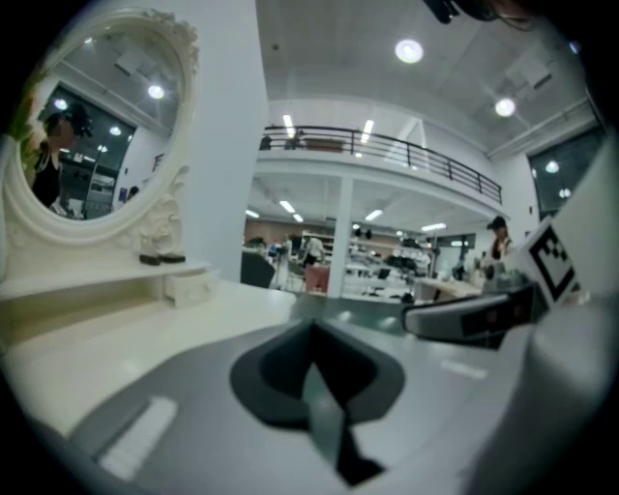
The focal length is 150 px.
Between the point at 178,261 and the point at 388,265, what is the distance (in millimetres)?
3402

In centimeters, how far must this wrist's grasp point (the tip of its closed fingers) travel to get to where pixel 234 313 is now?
30.9

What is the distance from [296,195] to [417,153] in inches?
141.77

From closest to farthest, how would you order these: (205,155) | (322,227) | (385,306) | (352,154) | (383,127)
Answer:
(205,155) < (385,306) < (352,154) < (383,127) < (322,227)

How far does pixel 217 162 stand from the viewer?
574 millimetres

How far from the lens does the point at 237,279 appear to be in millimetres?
939

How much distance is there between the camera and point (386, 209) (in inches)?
164.46

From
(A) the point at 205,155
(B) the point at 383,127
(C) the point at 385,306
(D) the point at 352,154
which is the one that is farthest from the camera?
(B) the point at 383,127

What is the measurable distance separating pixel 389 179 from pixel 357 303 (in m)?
2.562

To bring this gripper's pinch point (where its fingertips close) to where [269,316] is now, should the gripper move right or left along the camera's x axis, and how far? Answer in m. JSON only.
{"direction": "left", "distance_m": 0.113}

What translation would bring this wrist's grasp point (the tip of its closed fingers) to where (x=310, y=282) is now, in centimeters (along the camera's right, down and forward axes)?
(0.0, 70.2, 293.0)

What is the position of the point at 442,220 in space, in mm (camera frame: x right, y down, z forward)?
(4417, -888, 3864)

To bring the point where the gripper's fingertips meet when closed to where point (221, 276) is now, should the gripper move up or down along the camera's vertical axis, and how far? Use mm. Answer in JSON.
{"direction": "down", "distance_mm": 118}

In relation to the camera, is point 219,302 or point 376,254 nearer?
point 219,302

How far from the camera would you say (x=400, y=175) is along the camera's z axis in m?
2.587

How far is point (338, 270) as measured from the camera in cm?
278.3

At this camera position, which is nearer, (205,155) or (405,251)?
(205,155)

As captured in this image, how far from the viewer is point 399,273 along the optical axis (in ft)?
10.093

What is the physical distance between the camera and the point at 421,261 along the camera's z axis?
2.813 meters

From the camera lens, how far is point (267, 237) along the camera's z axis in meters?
5.556

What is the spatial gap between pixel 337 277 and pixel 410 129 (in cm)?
501.8

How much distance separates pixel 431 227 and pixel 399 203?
188.3cm

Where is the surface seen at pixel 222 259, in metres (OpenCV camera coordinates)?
(-0.499, 0.070, 0.757)

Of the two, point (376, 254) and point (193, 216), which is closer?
point (193, 216)

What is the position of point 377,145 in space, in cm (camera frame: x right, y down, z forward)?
(161.3, -245.6, 290.6)

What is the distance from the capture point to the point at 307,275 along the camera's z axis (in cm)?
306.6

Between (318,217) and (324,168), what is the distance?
2996mm
